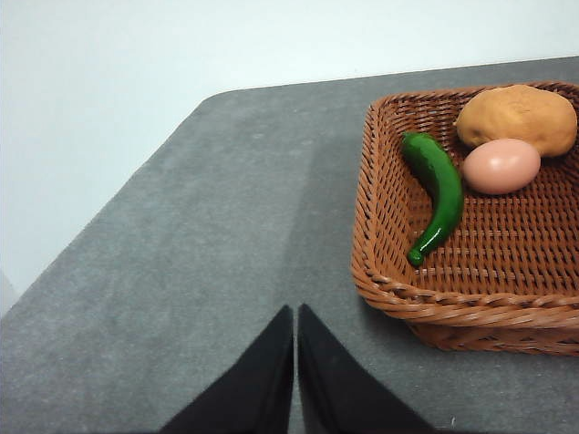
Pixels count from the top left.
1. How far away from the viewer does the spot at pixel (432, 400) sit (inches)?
The depth is 8.5in.
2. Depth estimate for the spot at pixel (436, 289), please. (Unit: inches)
Somewhere near 10.5in.
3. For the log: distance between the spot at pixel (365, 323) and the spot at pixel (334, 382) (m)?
It comes to 0.190m.
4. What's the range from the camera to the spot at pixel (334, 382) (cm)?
About 8.0cm.
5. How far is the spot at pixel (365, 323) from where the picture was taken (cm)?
It's about 26.2cm away.
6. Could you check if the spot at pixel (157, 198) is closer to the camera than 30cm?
nope
